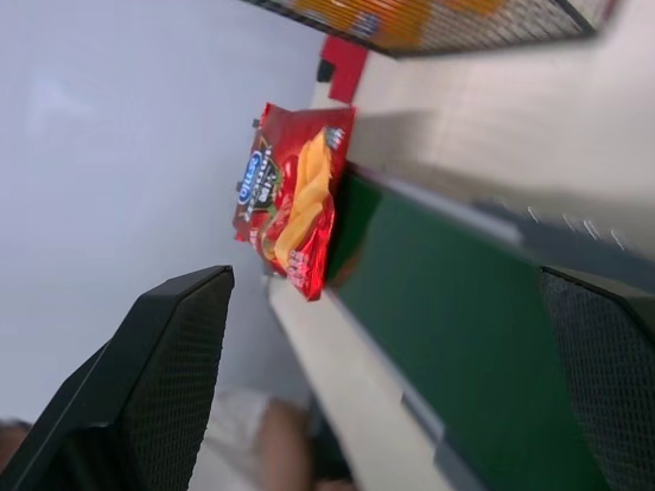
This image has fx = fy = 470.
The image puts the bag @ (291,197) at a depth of 379 millimetres.
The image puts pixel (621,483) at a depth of 72 millimetres.
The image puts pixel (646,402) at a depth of 66 millimetres.
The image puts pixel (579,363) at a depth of 85 millimetres.
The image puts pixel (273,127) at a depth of 446 millimetres.
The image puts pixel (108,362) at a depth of 65 millimetres.
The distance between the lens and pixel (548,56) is 270 millimetres.
